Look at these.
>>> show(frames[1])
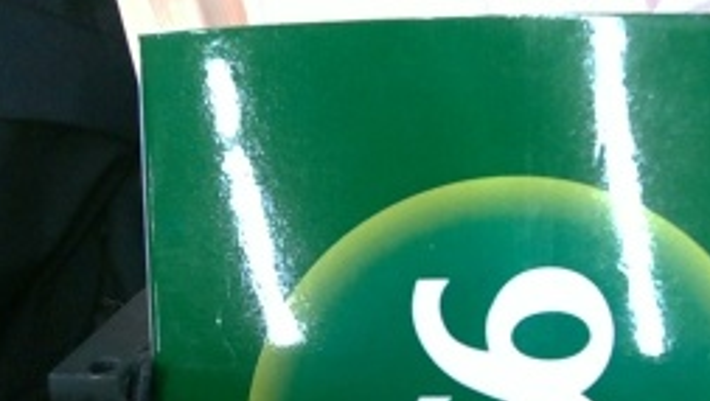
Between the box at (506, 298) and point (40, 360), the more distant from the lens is point (40, 360).
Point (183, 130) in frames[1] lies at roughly three inches from the camera.
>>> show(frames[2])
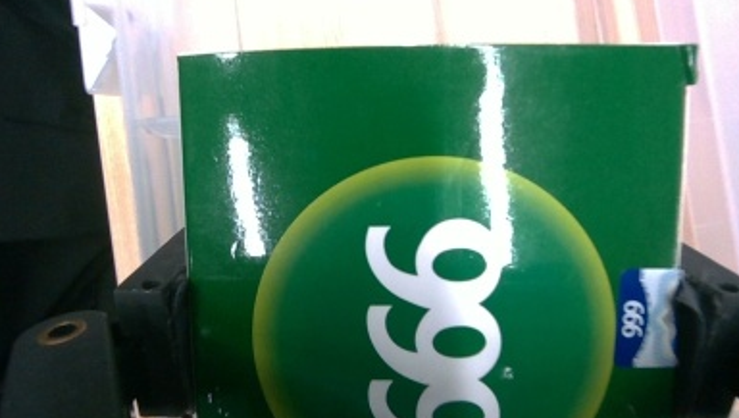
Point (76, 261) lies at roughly nine inches from the camera.
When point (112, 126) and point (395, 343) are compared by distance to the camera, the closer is point (395, 343).
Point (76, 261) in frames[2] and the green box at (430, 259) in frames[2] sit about nine inches from each other.
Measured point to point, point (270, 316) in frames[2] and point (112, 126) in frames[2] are six inches apart.
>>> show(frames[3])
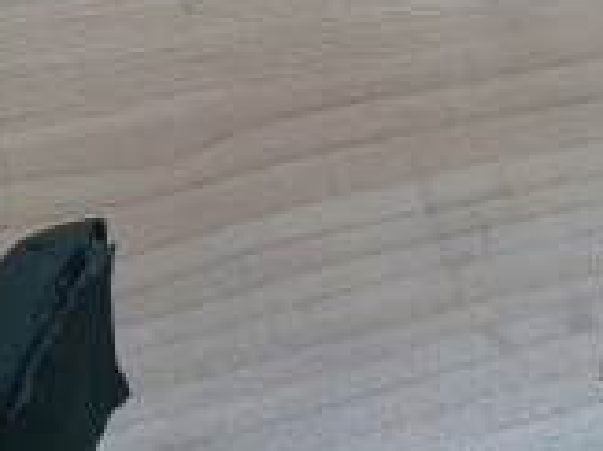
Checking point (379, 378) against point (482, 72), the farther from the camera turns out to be point (482, 72).
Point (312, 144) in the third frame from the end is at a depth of three inches.
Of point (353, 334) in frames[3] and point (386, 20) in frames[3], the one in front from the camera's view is point (353, 334) in frames[3].
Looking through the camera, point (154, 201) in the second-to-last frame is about seven inches away.
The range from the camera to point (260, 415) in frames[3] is six inches.
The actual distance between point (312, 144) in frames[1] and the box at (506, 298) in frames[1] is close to one inch.
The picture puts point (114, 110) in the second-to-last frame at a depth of seven inches.
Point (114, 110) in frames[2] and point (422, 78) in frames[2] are seven inches apart.
